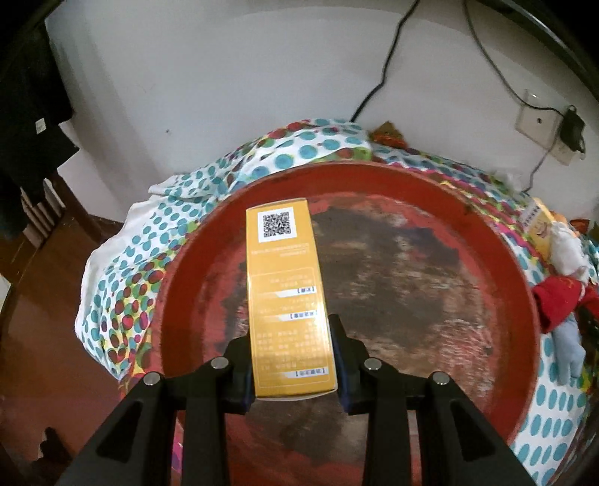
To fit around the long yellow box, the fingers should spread 3.0 cm.
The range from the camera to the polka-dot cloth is 31.2 cm.
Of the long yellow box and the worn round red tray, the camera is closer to the long yellow box.
